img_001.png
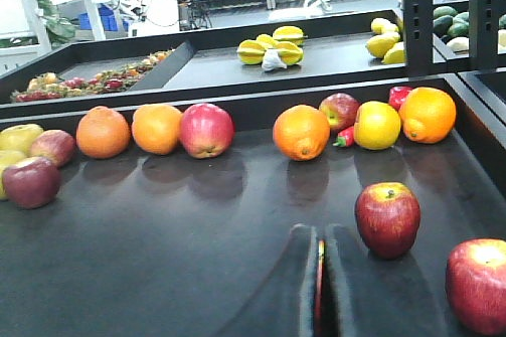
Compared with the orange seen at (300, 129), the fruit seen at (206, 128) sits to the left in the photo.
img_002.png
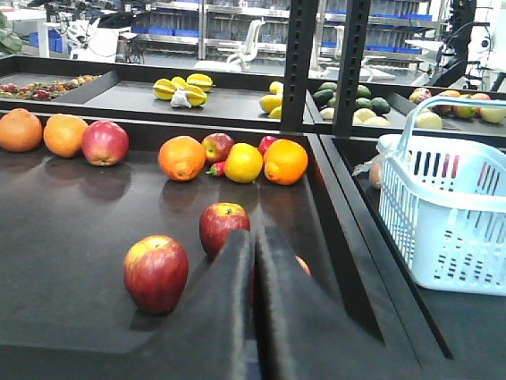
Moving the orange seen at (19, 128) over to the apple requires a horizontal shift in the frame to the right.
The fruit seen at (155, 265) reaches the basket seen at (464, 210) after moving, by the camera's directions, 0.370 m to the right, 0.052 m up and 0.060 m forward.
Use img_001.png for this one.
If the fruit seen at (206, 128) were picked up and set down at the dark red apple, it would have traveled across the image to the left.
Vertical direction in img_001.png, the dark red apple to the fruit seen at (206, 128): up.
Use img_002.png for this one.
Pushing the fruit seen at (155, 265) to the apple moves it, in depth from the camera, farther
